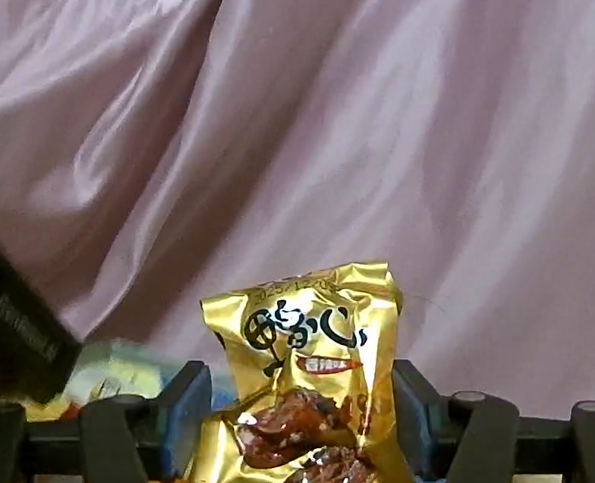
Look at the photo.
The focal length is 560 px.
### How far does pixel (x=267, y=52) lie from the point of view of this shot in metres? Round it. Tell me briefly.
Along the camera's viewing axis, pixel (x=267, y=52) is 0.41 meters out.

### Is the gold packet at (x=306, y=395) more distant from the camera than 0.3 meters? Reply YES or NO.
NO.

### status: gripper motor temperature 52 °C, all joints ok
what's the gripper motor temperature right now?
52 °C

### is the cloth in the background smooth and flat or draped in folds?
draped in folds

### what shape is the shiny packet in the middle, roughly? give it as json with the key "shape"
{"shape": "rectangular"}

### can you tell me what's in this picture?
a shiny gold snack packet with dark writing and a picture of reddish-brown food sits between black gripper fingers, with a draped pink cloth behind it and some blurry items off to the left.

